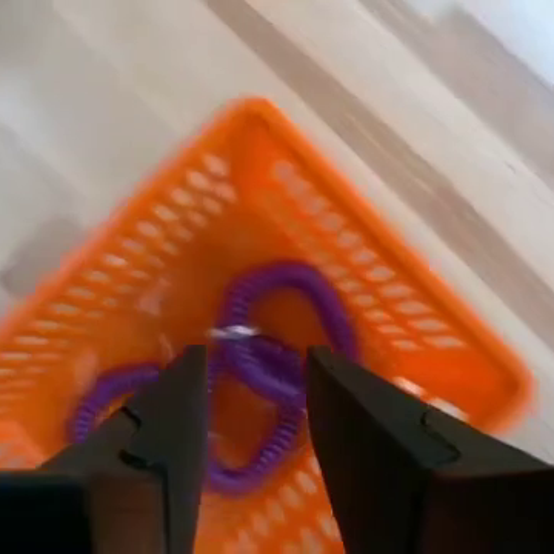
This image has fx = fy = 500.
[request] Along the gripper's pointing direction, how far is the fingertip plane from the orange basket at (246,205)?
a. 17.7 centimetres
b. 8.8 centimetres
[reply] b
